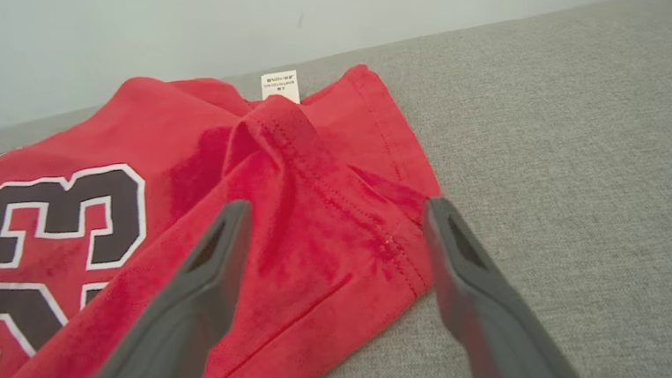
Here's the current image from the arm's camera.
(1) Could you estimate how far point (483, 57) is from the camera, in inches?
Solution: 12.3in
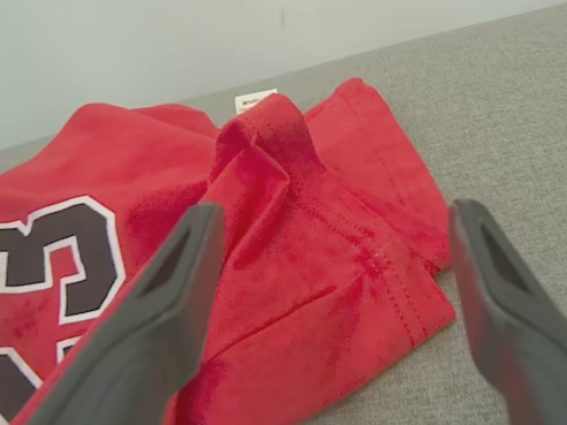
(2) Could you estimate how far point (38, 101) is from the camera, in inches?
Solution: 26.7in
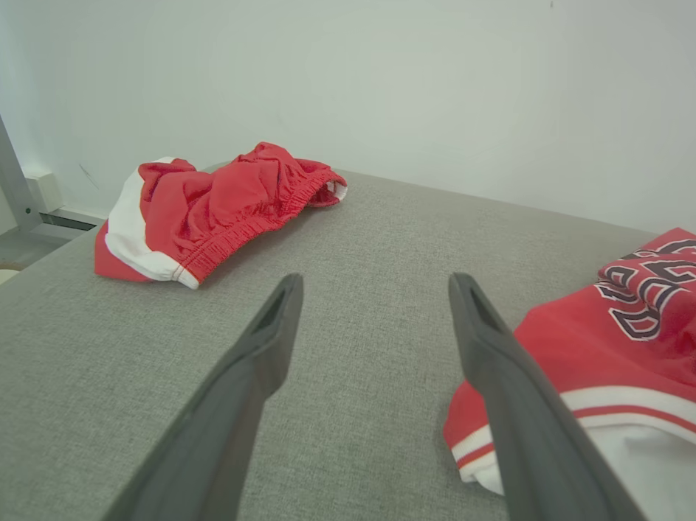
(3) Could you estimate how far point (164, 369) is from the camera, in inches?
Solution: 8.5in
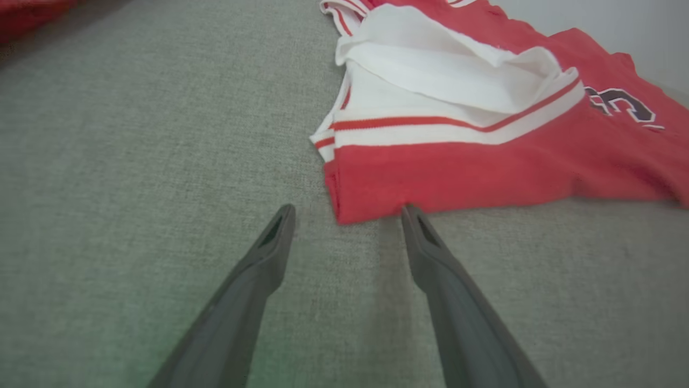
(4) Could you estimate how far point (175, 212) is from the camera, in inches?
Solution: 4.0in
